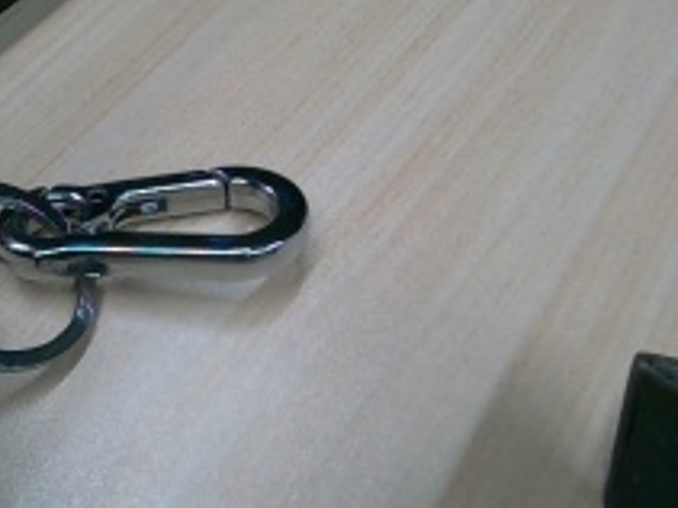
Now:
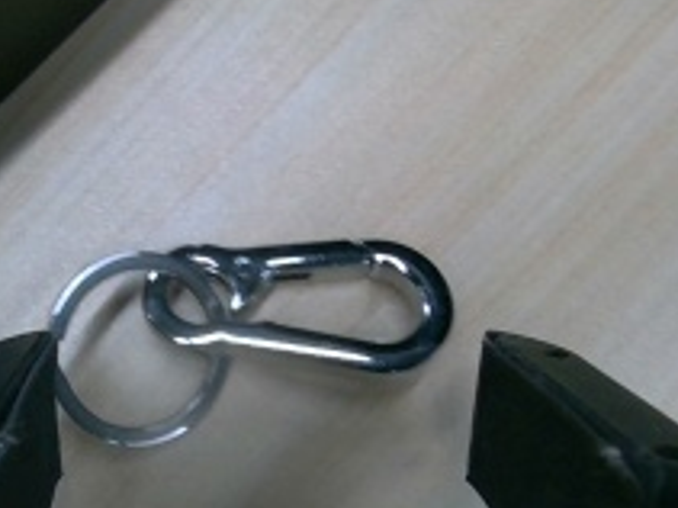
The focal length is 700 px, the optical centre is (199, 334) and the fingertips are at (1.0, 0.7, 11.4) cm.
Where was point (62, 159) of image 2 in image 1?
out of view
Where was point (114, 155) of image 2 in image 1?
out of view
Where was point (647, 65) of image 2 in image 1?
[457, 34]
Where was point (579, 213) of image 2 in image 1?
[428, 139]
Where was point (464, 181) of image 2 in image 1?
[312, 124]
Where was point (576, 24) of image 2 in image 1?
[388, 12]
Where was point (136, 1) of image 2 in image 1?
[2, 31]
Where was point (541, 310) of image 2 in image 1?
[412, 218]
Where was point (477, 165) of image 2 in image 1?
[322, 112]
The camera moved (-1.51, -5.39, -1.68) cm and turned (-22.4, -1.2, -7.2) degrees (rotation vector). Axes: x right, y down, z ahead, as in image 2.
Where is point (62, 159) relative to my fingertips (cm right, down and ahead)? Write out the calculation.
Match in image 1: out of view, so can't triangulate
Depth ≈ 11.9 cm
Right of the camera = (x - centre x) × depth / focal length = (62 - 199) × 11.9 / 700 = -2.3 cm
Down from the camera = (y - centre y) × depth / focal length = (159 - 334) × 11.9 / 700 = -3.0 cm
Offset = (right, down, depth) - fingertips = (-2.3, -3.0, 11.9) - (1.0, 0.7, 11.4) = (-3.3, -3.7, 0.5) cm
Between the fingers? no
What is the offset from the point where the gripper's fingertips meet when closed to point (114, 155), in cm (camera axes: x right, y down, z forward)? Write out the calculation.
Match in image 1: out of view, so can't triangulate
Depth ≈ 11.9 cm
Right of the camera = (x - centre x) × depth / focal length = (114 - 199) × 11.9 / 700 = -1.4 cm
Down from the camera = (y - centre y) × depth / focal length = (155 - 334) × 11.9 / 700 = -3.0 cm
Offset = (right, down, depth) - fingertips = (-1.4, -3.0, 11.9) - (1.0, 0.7, 11.4) = (-2.4, -3.7, 0.5) cm
Between the fingers? no
